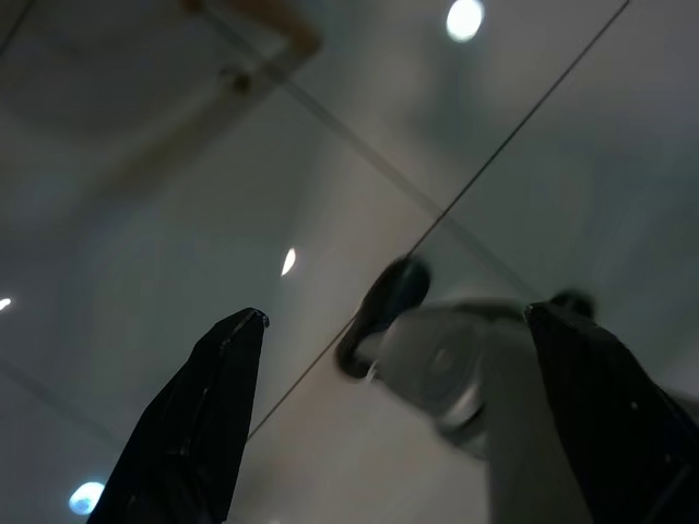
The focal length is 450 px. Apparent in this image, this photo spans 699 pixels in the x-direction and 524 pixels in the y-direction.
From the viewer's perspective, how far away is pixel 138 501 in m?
0.065

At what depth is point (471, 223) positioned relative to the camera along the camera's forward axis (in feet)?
1.925

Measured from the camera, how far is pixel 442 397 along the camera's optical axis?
25.5cm

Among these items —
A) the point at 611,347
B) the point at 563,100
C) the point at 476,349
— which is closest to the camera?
the point at 611,347

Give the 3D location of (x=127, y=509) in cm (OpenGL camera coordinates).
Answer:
(-3.4, -3.8, -6.5)

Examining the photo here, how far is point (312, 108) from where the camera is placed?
22.19 inches

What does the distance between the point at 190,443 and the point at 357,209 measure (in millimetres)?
518

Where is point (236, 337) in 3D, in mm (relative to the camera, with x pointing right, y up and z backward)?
(-26, -18, -95)

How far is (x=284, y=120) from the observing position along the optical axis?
0.568 meters

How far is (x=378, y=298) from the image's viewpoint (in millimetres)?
572

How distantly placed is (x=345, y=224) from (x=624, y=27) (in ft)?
1.378

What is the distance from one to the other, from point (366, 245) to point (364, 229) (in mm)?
20

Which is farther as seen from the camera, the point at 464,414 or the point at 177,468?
the point at 464,414

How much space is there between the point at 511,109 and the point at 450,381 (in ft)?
1.384

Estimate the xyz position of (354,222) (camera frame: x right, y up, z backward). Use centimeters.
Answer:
(-0.6, 4.2, -58.3)

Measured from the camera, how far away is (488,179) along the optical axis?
578 mm

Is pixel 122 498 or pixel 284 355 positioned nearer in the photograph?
pixel 122 498

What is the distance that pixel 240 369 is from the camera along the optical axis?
95mm

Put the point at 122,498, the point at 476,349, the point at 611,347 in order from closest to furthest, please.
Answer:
the point at 122,498
the point at 611,347
the point at 476,349

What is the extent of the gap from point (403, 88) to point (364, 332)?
1.001 ft

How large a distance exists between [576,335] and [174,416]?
0.079m

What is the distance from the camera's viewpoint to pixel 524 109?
56.4 cm

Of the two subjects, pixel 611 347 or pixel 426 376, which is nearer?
pixel 611 347
